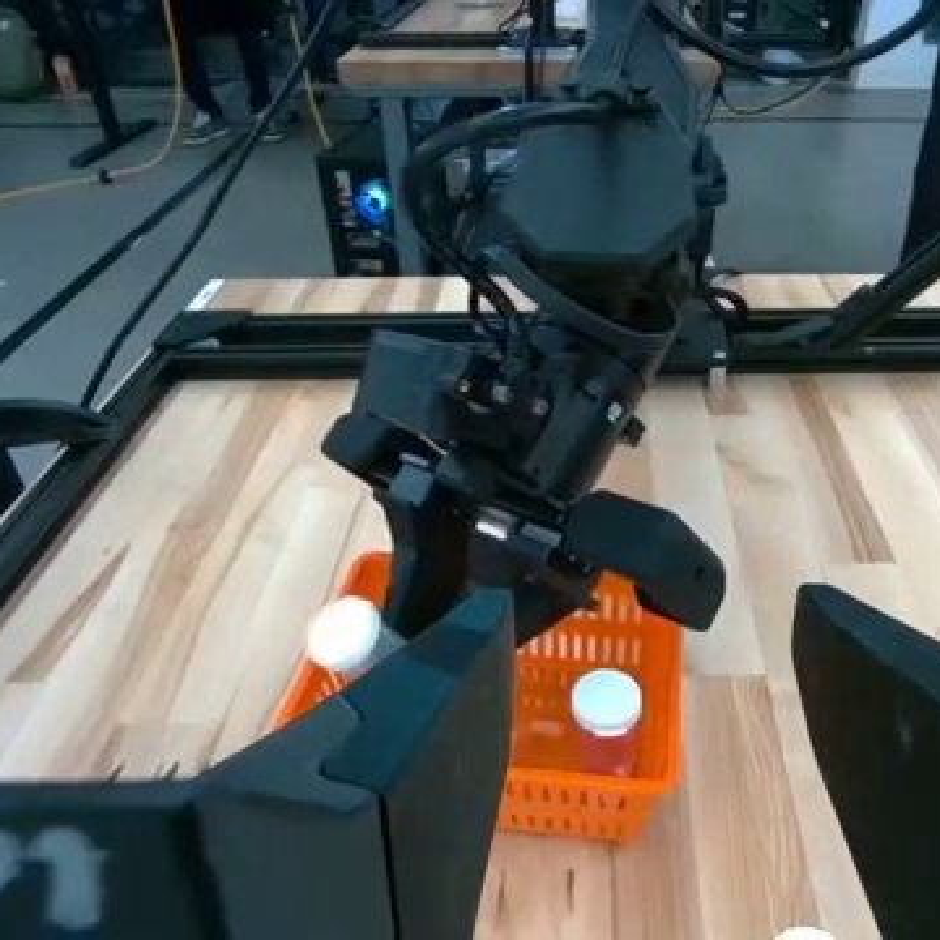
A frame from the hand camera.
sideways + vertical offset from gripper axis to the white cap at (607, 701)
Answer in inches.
left: 0.1 in / down: 5.2 in

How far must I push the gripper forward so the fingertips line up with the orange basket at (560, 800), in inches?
around 6.2 in

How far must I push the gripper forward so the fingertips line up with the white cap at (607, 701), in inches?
around 6.9 in

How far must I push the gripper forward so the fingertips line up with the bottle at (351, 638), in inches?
around 6.5 in

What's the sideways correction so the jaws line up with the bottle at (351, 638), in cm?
left: 9.4 cm

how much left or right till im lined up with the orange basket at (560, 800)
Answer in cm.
left: 2.0 cm

